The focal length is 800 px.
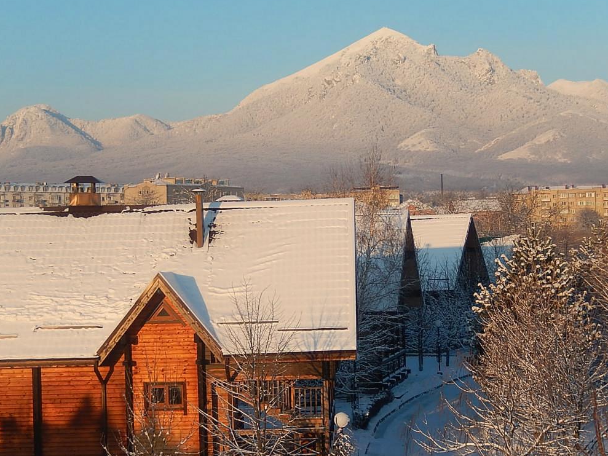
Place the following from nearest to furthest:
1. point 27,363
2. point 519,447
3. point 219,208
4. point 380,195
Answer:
point 519,447 → point 27,363 → point 219,208 → point 380,195

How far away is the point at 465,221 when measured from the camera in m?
47.2

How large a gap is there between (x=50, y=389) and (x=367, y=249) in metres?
17.0

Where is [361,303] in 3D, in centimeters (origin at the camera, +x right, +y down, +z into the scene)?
(231, 304, 3235)

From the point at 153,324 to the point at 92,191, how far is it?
6.96 meters

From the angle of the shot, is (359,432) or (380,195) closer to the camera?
(359,432)

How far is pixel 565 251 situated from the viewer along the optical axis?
46271 mm

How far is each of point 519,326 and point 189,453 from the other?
8980 millimetres

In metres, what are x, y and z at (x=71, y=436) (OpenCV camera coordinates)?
(-5.77, 5.17, 20.18)

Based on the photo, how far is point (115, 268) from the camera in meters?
22.0

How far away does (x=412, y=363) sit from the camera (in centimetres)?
4228

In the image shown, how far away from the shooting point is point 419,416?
95.1 feet

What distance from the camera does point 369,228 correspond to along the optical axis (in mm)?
37669

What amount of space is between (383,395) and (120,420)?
13861 millimetres

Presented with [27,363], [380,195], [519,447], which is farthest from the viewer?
[380,195]

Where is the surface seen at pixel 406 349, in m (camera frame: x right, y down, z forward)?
(5.38, 6.40, 42.17)

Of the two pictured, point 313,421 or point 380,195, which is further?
point 380,195

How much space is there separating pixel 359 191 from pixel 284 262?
23305 millimetres

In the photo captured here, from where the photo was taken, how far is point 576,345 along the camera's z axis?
19943 millimetres

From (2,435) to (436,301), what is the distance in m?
26.9

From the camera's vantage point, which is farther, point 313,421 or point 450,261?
point 450,261

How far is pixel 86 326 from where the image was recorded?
67.1ft

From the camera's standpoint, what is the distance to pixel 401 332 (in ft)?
124
